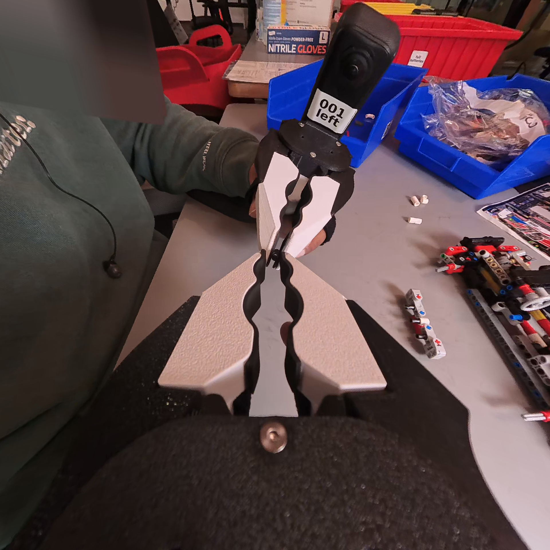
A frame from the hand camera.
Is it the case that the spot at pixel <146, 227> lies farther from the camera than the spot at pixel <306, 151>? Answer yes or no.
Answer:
yes
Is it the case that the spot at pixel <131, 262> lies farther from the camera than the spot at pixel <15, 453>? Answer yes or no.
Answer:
yes
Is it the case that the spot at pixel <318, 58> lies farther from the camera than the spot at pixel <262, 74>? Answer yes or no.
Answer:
yes
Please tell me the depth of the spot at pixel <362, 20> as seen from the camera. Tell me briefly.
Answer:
Somewhere near 150 millimeters.
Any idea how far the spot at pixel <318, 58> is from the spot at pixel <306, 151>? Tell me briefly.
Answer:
Close to 877 millimeters.
